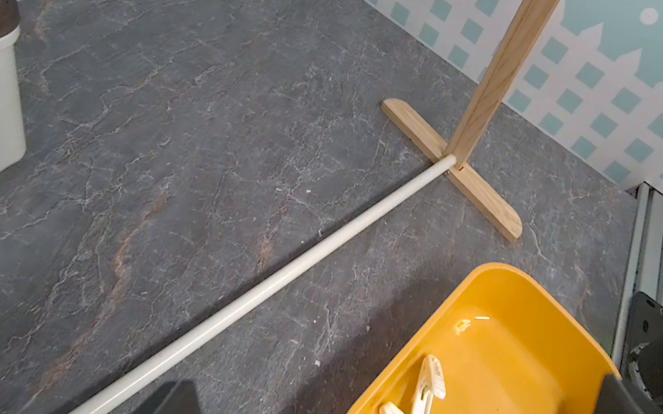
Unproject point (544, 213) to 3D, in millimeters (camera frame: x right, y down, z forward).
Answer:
(266, 7, 572)

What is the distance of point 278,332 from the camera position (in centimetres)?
40.8

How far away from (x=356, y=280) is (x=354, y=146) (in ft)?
0.523

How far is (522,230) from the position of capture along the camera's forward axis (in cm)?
54.4

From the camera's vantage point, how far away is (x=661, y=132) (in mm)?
612

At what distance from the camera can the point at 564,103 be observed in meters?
0.675

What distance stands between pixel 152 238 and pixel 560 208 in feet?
1.538

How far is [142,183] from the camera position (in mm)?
450

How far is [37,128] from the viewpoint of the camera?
17.77 inches

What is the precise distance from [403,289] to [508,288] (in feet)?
0.318

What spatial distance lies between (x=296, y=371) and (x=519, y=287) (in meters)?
0.203

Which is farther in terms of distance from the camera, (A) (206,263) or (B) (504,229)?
(B) (504,229)

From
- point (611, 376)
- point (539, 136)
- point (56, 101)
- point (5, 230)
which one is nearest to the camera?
point (611, 376)

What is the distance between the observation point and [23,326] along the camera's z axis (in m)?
0.367

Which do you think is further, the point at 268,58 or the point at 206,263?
the point at 268,58

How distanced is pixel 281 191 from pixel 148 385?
191mm

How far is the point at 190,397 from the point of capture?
104 millimetres

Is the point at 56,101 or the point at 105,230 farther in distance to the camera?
the point at 56,101

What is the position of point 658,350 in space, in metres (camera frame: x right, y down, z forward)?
(0.307, 0.125, 0.433)

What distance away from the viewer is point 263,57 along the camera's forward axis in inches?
23.17

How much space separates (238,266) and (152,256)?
0.068 meters

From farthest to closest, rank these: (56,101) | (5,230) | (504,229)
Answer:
(504,229), (56,101), (5,230)

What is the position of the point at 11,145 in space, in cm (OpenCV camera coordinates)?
(-24.1, -4.7, 39.7)
